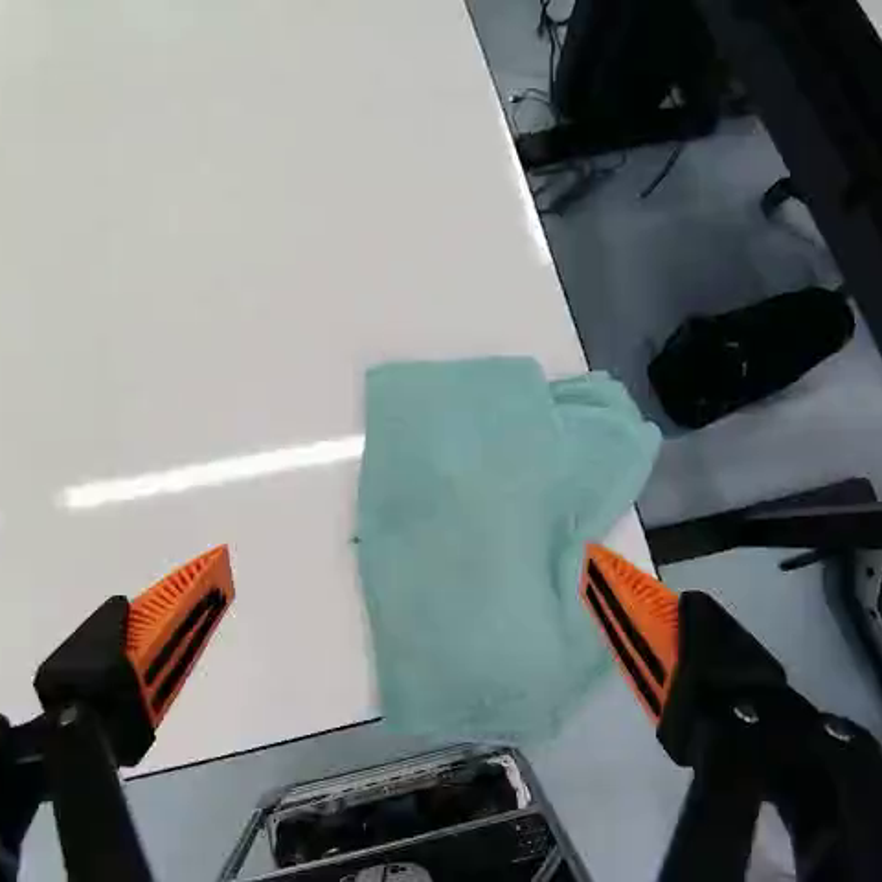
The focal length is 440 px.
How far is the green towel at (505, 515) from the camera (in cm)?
28.1
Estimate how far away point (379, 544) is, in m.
0.288
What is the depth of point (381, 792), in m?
0.890
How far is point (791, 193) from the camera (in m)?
1.164
